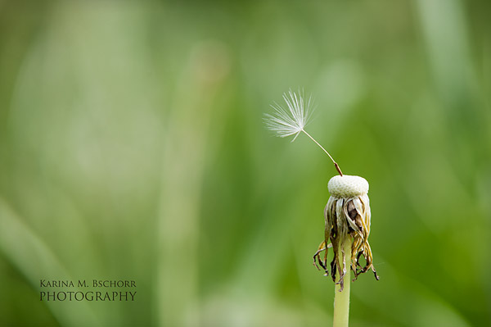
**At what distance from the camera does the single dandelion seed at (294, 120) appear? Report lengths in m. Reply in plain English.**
Roughly 0.126m from the viewpoint.

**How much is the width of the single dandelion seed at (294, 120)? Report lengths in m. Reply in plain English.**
roughly 0.008m

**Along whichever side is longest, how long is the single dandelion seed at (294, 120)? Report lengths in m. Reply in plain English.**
Looks like 0.017m.

